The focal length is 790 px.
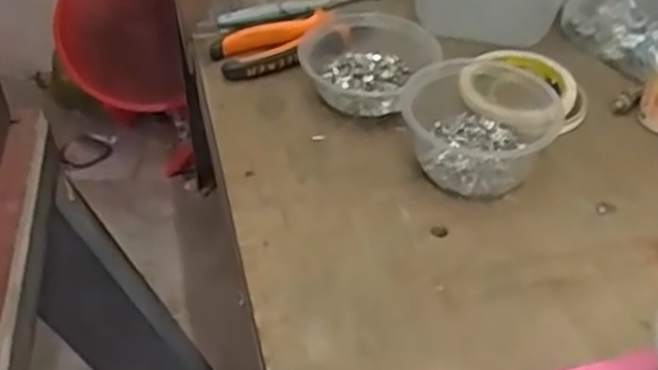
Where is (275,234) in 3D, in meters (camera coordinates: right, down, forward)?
(-0.037, 0.034, 0.551)

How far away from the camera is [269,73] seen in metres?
0.685

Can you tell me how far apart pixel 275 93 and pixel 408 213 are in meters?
0.178

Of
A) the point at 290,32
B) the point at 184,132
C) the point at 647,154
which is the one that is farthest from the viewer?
the point at 184,132

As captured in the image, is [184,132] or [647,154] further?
[184,132]

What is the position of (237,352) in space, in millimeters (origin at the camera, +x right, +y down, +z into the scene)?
(-141, 260, 1258)

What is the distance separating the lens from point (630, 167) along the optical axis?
60.5 cm

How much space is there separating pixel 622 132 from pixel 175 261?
95.4 cm

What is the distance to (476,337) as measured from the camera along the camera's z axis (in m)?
0.491

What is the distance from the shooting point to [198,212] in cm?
153.2

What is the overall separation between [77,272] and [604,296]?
49.6 centimetres

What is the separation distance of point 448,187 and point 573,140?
0.404ft

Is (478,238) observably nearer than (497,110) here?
Yes

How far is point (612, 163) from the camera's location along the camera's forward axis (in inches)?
23.97

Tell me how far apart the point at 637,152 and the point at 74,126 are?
1.341m

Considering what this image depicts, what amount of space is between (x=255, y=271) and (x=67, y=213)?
0.986ft

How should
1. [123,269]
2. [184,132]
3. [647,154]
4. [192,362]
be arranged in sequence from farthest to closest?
[184,132] → [192,362] → [123,269] → [647,154]

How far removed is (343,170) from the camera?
600 mm

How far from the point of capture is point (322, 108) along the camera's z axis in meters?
0.647

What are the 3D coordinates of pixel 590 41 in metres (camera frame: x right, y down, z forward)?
(0.247, -0.136, 0.732)

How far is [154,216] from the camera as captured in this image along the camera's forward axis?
1563 millimetres

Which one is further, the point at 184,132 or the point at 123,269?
the point at 184,132

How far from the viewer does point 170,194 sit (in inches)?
61.97
